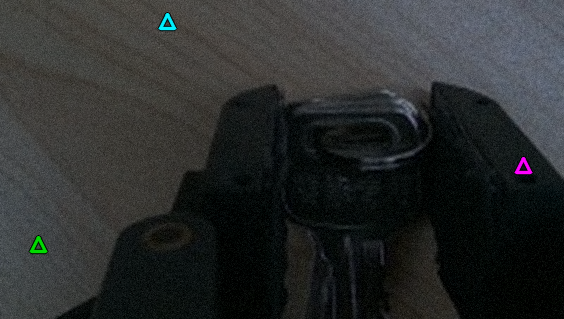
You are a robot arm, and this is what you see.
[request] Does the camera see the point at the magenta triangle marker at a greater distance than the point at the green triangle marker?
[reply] no
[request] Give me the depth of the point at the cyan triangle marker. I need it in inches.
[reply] around 4 inches
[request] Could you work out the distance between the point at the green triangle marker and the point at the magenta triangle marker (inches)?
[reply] around 3 inches
